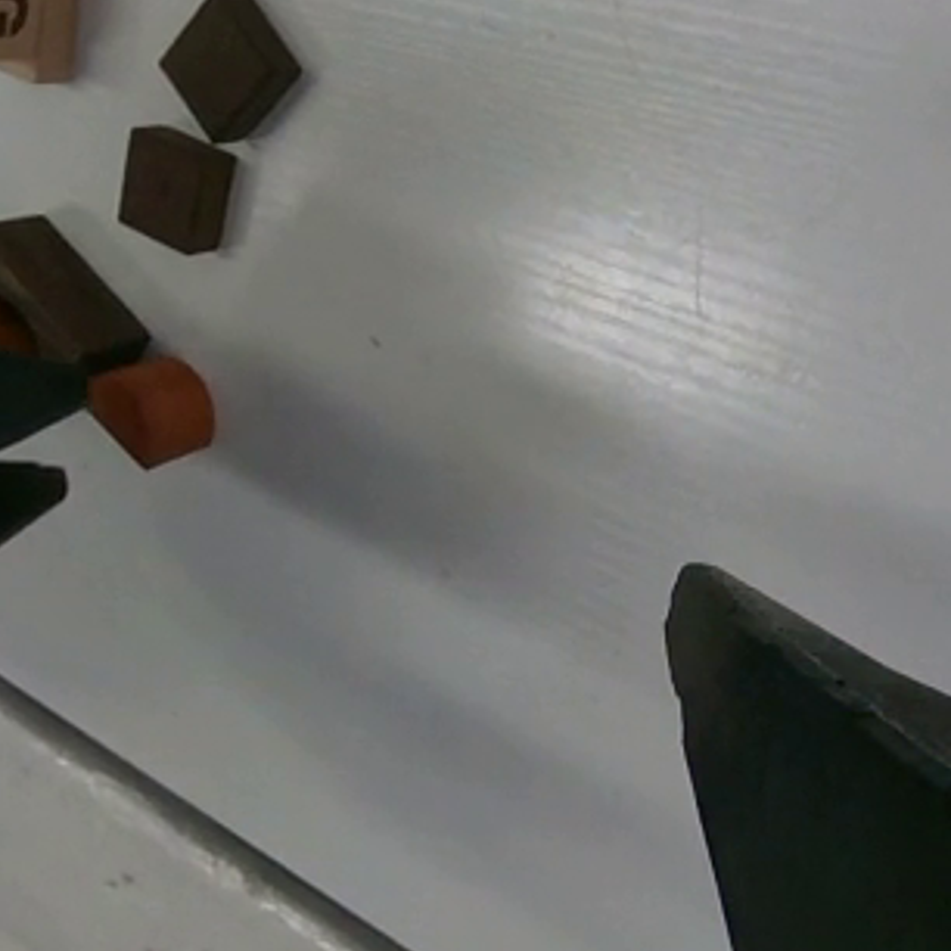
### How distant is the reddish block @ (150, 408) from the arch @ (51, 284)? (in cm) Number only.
5.2

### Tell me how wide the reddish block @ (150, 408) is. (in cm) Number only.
3.3

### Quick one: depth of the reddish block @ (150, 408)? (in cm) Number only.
37.0

